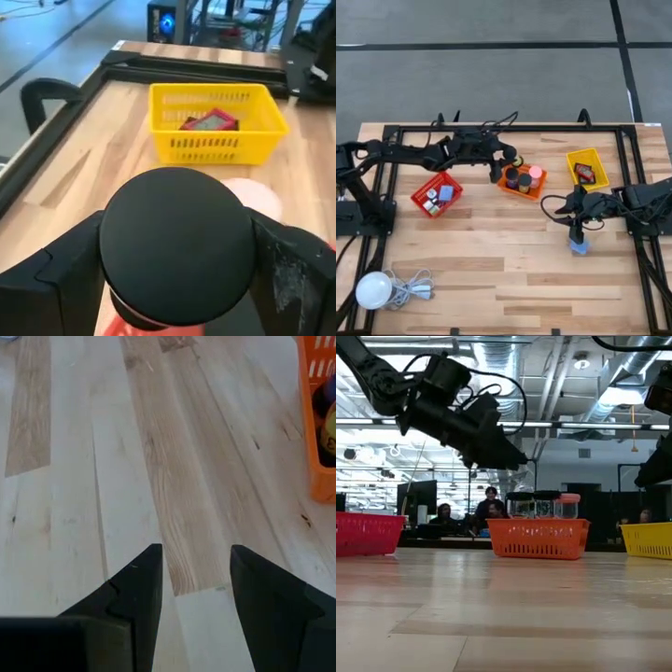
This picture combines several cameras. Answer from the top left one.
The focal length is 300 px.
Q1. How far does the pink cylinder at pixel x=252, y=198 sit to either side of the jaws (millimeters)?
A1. 57mm right, more or less.

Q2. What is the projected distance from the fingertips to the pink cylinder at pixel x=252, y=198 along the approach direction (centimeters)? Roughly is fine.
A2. Roughly 8cm.

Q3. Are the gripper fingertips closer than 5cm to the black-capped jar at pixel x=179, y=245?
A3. Yes.

